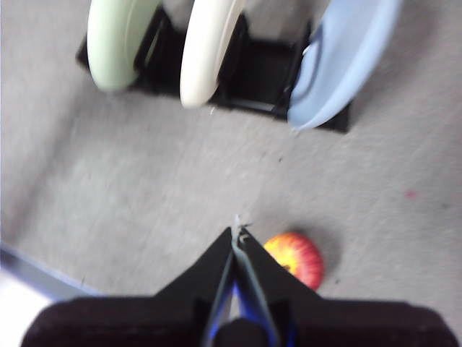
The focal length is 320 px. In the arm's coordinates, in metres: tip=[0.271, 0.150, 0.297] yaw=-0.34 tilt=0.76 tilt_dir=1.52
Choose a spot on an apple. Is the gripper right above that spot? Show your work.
Apple: at (295, 259)
Going straight down, the gripper lands at: (295, 273)
Offset right in the image ≈ 0.006 m
Offset up in the image ≈ 0.011 m
Image right, in the arm's axes = (cos(yaw), sin(yaw)) = (cos(-0.34), sin(-0.34)) = (0.943, -0.333)
Image up, in the arm's axes = (-sin(yaw), cos(yaw)) = (0.333, 0.943)
Move = offset right × image right + offset up × image up = 0.006 × (0.943, -0.333) + 0.011 × (0.333, 0.943) = (0.009, 0.008) m
Target = tip + move = (0.271, 0.150) + (0.009, 0.008) = (0.280, 0.158) m
Length of the move = √(0.009² + 0.008²) = 0.012 m
Lined up (within 0.02 m)? 0.012 < 0.02, so yes
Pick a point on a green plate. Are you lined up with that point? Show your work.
Green plate: at (116, 40)
Going straight down, the gripper lands at: (295, 273)
Offset right in the image ≈ -0.190 m
Offset up in the image ≈ 0.262 m
Image right, in the arm's axes = (cos(yaw), sin(yaw)) = (cos(-0.34), sin(-0.34)) = (0.943, -0.333)
Image up, in the arm's axes = (-sin(yaw), cos(yaw)) = (0.333, 0.943)
Move = offset right × image right + offset up × image up = -0.190 × (0.943, -0.333) + 0.262 × (0.333, 0.943) = (-0.092, 0.310) m
Target = tip + move = (0.271, 0.150) + (-0.092, 0.310) = (0.179, 0.460) m
Length of the move = √((-0.092)² + 0.310²) = 0.323 m
Lined up (within 0.02 m)? 0.323 ≥ 0.02, so no
